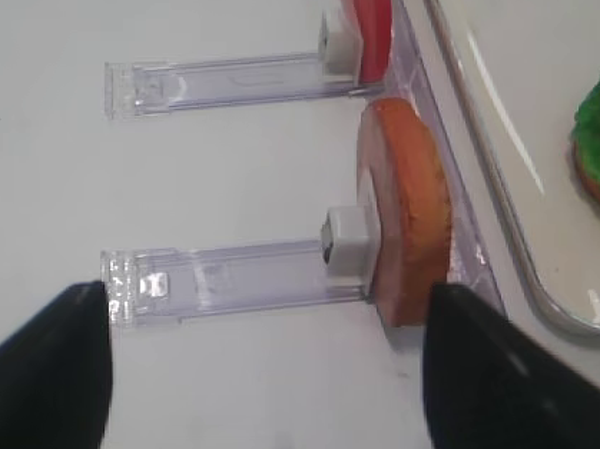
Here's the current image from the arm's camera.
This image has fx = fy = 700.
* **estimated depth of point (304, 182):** 37.3 cm
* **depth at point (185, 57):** 41.3 cm
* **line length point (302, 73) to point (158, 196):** 11.6 cm
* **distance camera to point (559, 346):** 33.6 cm
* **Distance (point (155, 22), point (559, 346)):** 29.1 cm
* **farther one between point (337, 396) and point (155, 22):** Point (155, 22)
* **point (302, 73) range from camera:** 41.0 cm
